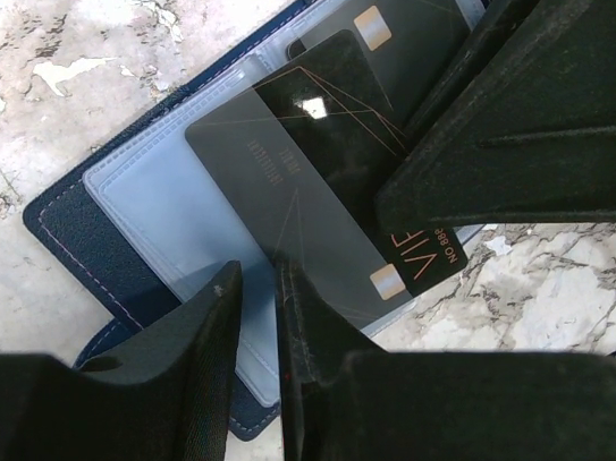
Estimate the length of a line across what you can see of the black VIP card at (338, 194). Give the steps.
Real span ≈ 8.0 cm
Edge pixels: (265, 79), (400, 291)
Apparent span = √((400 - 265)² + (291 - 79)²) = 251 px
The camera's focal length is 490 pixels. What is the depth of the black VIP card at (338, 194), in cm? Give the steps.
Distance = focal length × real span / apparent span = 490 × 8.0 / 251 = 15.6 cm
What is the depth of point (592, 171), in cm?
12.6
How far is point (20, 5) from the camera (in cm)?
12.7
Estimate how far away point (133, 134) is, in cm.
14.1
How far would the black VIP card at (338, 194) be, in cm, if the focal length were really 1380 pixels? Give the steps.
Distance = focal length × real span / apparent span = 1380 × 8.0 / 251 = 44.0 cm
